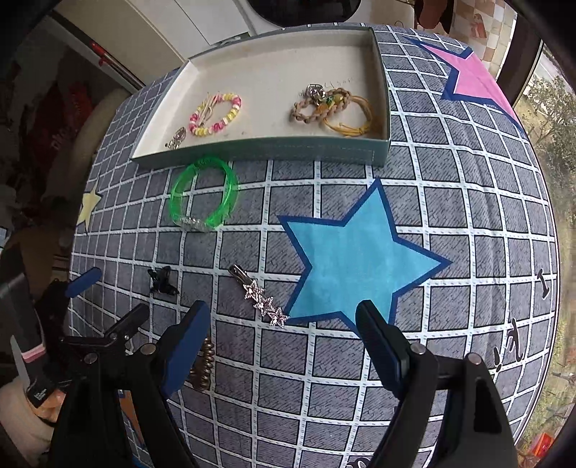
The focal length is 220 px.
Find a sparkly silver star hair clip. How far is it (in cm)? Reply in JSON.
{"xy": [255, 293], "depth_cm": 16.6}
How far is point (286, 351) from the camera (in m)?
0.158
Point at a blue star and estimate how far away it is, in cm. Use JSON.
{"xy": [355, 259], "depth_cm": 15.6}
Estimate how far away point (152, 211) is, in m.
0.230
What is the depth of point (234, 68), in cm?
24.3
